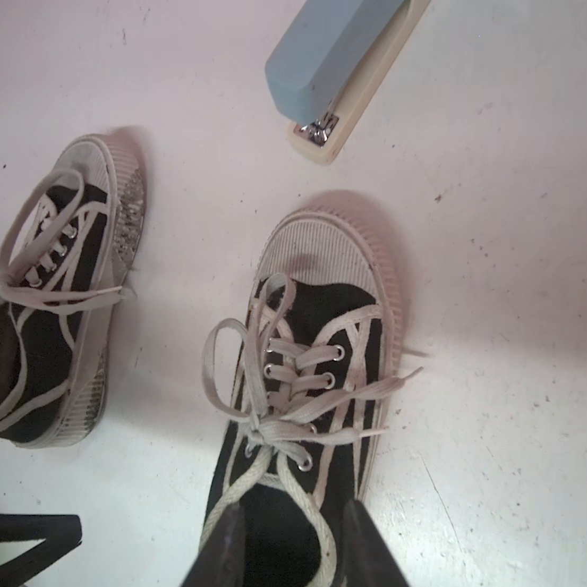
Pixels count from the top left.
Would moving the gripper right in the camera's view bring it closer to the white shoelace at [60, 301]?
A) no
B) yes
A
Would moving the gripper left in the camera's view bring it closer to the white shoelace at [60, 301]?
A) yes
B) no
A
